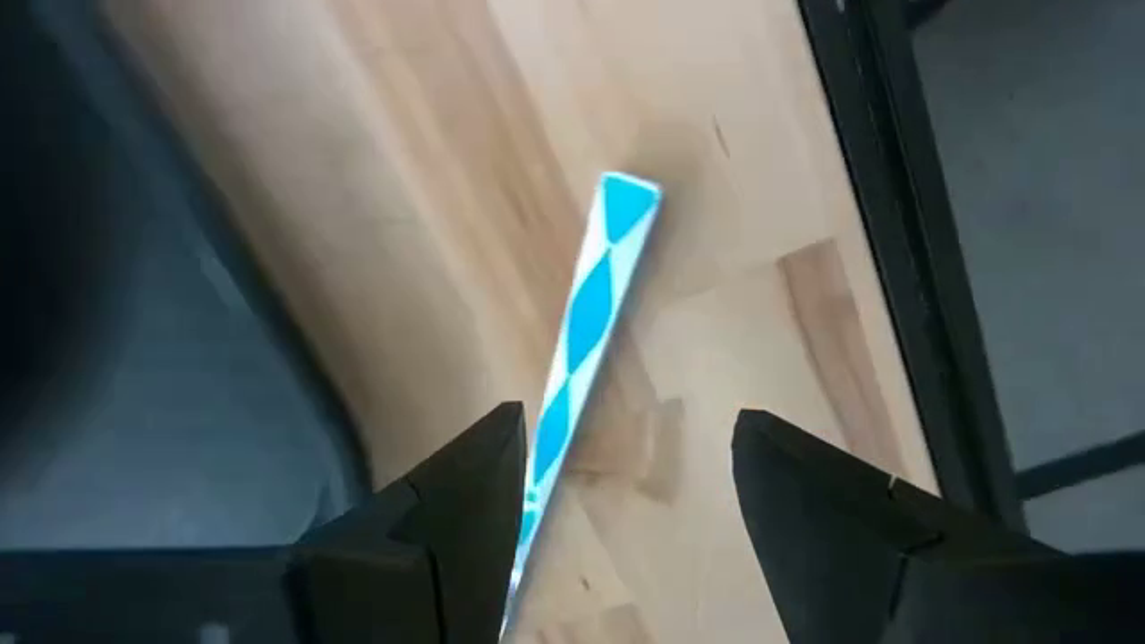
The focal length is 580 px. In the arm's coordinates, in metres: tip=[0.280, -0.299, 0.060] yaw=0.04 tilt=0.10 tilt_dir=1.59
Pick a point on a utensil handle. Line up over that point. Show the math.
Utensil handle: pixel (582, 349)
Going straight down, the gripper lands at: (616, 358)
Error right in the image: about -0.009 m
Error up in the image: about 0.002 m
Image right, in the arm's axes = (cos(yaw), sin(yaw)) = (cos(0.04), sin(0.04)) = (0.999, 0.040)
Image up, in the arm's axes = (-sin(yaw), cos(yaw)) = (-0.040, 0.999)
Move = error right * image right + error up * image up = -0.009 * (0.999, 0.040) + 0.002 * (-0.040, 0.999) = (-0.009, 0.002) m
New position = tip + move = (0.280, -0.299) + (-0.009, 0.002) = (0.271, -0.297) m
Length of the move = sqrt((-0.009)^2 + 0.002^2) = 0.009 m
Lined up before moving (within 0.02 m)? 0.009 < 0.02, so yes
